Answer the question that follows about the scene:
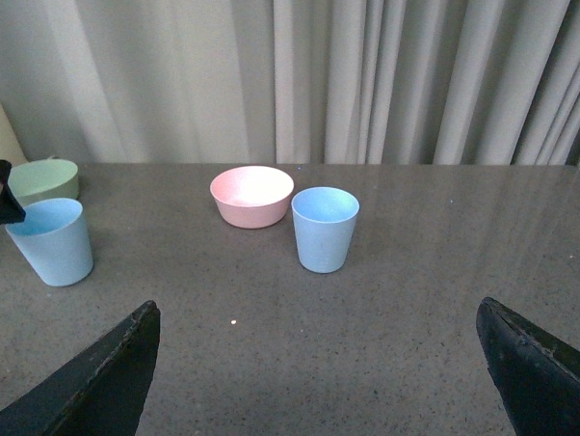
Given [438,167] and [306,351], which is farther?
[438,167]

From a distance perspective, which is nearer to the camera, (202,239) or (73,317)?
(73,317)

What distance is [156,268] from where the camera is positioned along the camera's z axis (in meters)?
0.477

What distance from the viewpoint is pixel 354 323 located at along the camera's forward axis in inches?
15.75

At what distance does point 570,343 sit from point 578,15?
492 mm

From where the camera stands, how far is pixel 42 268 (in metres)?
0.426

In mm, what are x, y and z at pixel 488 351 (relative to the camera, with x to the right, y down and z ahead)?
(50, 33, 95)

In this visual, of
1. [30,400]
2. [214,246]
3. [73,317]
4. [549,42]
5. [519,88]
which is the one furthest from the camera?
[519,88]

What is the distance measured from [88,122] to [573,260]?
2.647 feet

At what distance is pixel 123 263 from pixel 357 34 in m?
0.474

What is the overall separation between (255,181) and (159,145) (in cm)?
25.4

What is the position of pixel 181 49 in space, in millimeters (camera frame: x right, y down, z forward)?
(-179, -278, 632)

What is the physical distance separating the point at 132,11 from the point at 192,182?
11.32 inches

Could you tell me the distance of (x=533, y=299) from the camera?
433mm

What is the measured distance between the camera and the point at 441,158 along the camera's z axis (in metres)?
0.743

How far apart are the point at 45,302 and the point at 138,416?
41.9 cm

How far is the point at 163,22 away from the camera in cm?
61.4

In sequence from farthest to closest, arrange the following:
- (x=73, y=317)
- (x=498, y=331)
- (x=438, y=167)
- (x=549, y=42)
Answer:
1. (x=438, y=167)
2. (x=549, y=42)
3. (x=73, y=317)
4. (x=498, y=331)

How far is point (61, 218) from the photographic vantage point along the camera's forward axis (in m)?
0.459

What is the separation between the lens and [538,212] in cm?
59.4

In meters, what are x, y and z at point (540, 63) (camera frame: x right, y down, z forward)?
(0.395, -0.245, 0.609)

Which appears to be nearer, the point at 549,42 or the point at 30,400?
the point at 30,400

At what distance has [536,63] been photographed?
24.01 inches
